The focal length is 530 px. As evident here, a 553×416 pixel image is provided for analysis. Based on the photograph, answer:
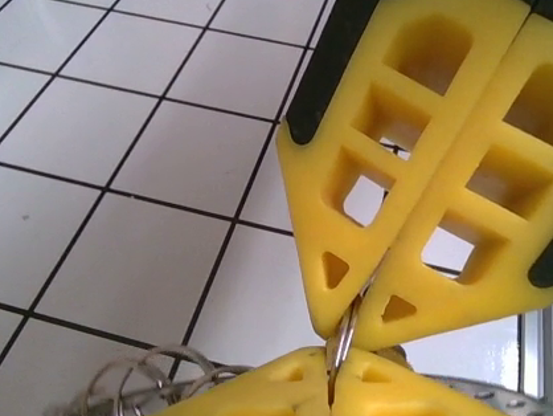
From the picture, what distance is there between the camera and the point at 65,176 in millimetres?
398

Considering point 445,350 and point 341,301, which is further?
point 445,350

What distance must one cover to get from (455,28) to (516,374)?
29.0 centimetres

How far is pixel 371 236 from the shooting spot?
0.277ft

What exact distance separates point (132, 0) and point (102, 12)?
33 mm

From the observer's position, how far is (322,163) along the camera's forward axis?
3.36 inches

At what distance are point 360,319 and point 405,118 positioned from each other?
0.035 metres

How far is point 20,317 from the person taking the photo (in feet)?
1.104

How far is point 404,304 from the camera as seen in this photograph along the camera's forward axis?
0.090m

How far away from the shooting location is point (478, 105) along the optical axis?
75 mm

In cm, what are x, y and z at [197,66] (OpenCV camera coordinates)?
(-7.0, -12.6, 46.7)

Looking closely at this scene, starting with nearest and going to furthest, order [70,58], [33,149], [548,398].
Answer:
[548,398] < [33,149] < [70,58]

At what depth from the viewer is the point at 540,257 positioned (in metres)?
0.076

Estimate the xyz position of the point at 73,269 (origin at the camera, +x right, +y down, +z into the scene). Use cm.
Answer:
(-13.2, 4.0, 35.5)

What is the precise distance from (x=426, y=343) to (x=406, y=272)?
0.257m

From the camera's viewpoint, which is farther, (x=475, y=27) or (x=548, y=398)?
(x=548, y=398)

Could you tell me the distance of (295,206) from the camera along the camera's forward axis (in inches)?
3.49
